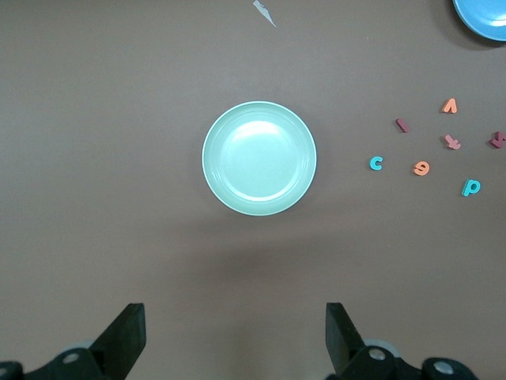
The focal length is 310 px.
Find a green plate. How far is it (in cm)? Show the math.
Location: (258, 152)
Edges: (259, 101), (259, 215)
Size in pixels = 215 - 101 = 114 px
Physical size ≈ 19.7 cm
Distance = focal length · physical size / size in pixels = 310 · 19.7 / 114 = 53.6 cm
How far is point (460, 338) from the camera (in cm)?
61.1
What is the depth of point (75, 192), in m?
0.57
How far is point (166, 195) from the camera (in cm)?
56.7
